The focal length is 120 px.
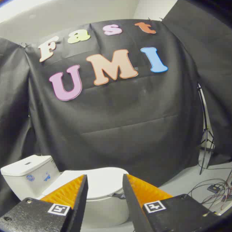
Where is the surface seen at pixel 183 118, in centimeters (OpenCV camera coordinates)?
(53.7, 1.4, 81.5)

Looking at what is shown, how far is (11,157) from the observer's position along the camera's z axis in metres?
0.502

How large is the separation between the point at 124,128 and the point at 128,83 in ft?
1.218

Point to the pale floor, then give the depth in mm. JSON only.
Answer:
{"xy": [187, 180], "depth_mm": 710}

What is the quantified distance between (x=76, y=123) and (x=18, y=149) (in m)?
0.506

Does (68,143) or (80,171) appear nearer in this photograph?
(80,171)

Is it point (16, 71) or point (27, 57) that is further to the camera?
point (27, 57)

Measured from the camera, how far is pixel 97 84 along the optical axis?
82.2 cm

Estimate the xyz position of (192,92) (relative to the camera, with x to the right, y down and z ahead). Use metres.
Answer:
(0.675, -0.252, 0.849)

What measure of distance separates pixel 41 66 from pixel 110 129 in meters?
0.929

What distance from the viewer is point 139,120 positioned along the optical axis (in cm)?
80.8

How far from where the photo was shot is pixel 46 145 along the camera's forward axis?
2.616 feet

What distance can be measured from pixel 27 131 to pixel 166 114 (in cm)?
107.3

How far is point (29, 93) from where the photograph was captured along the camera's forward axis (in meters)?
0.823

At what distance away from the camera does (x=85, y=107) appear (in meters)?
0.819

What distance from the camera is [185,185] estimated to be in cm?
64.6

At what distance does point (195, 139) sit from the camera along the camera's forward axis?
0.855 meters

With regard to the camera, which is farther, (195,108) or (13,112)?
(195,108)
